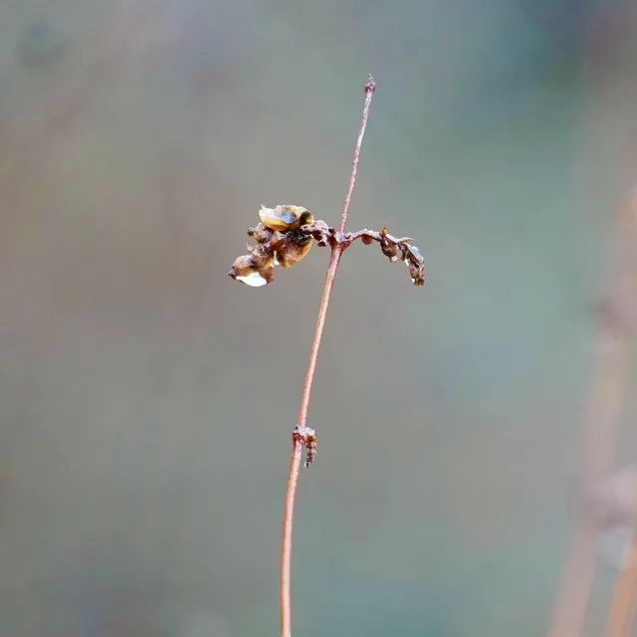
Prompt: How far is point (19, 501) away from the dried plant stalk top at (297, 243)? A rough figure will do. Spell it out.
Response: eight centimetres

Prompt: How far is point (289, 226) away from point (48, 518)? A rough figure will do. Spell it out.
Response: eight centimetres

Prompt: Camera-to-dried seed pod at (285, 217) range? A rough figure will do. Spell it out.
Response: thirteen centimetres

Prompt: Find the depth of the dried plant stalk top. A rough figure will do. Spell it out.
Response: thirteen centimetres

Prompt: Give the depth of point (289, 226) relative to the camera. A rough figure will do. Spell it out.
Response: thirteen centimetres

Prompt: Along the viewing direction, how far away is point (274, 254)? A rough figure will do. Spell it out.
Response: thirteen centimetres

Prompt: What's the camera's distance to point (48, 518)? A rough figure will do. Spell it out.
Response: seventeen centimetres

